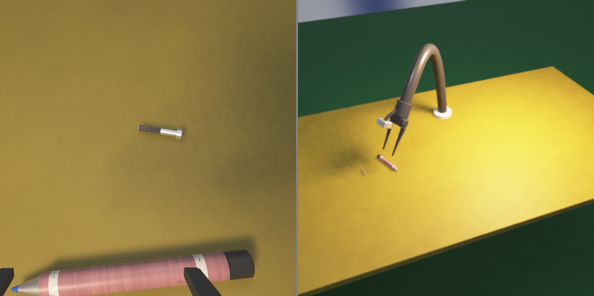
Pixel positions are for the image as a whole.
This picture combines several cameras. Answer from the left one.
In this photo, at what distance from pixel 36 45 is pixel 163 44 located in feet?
0.42

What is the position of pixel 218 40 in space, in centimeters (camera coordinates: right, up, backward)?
(6.4, 9.8, -27.0)

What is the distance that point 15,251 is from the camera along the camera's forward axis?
170 millimetres

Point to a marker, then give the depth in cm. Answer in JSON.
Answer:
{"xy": [139, 275], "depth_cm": 15.0}

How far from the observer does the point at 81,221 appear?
0.18 m

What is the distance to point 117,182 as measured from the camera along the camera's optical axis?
0.20m

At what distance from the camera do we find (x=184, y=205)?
186 mm

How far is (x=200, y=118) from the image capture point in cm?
22.3

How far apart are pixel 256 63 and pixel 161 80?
0.265 ft

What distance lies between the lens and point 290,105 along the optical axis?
228 mm

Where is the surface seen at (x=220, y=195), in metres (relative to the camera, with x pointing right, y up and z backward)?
(0.046, -0.030, -0.190)

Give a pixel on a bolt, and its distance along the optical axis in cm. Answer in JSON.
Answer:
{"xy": [161, 130], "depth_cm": 21.0}

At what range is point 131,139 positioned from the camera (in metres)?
0.21

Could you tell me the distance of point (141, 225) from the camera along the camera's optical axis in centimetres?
17.9
